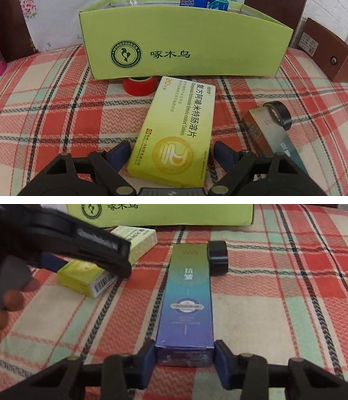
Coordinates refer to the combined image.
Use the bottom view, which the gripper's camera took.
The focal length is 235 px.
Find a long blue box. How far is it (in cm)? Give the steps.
Position in the image: (188, 304)
Endpoints: (162, 305), (211, 305)
Size in pixels = 211 − 162 = 49 px
Real size ≈ 3.2 cm
Depth = focal length × real size / size in pixels = 235 × 3.2 / 49 = 15.3 cm
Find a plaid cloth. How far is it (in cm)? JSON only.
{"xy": [293, 304], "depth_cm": 20.4}
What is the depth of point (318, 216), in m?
0.339
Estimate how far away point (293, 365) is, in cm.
8.3
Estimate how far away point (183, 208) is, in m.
0.296
